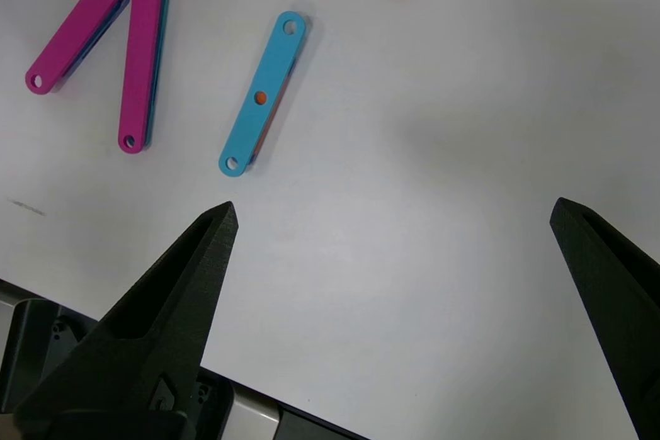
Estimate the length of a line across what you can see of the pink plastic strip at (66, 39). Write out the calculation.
Physical size: about 2.2 cm
Edges: (56, 32), (81, 50)
Apparent size = sqrt((81 - 56)^2 + (50 - 32)^2) = 31 px
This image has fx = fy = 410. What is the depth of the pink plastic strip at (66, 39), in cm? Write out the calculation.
Distance = focal length * physical size / apparent size = 410 * 2.2 / 31 = 29.1 cm
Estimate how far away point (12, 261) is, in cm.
35.5
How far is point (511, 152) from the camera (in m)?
0.276
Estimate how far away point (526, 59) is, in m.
0.265
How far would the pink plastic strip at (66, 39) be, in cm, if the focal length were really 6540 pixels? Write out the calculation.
Distance = focal length * physical size / apparent size = 6540 * 2.2 / 31 = 464.1 cm
